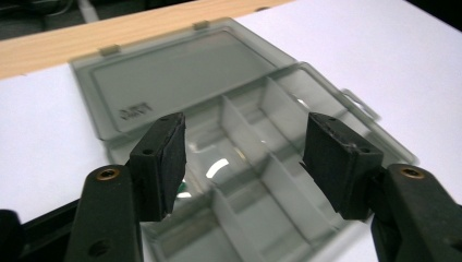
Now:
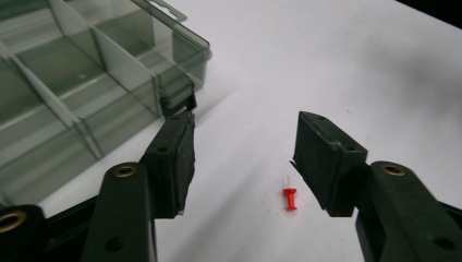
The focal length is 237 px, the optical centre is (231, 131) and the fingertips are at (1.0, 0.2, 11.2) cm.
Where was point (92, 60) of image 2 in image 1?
[288, 141]
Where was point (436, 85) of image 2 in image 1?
out of view
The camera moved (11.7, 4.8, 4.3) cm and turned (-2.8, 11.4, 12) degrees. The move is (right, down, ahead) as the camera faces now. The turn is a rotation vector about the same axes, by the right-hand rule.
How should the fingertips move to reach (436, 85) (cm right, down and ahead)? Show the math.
In image 1: out of view, so can't triangulate
Depth by eye ≈ 25.9 cm
Right of the camera ≈ 22.7 cm
Down from the camera ≈ -5.0 cm
From the fingertips = (right, down, depth) − fingertips = (22.7, -5.0, 25.9) − (1.0, 0.2, 11.2) = (21.7, -5.2, 14.7) cm
Between the fingers? no
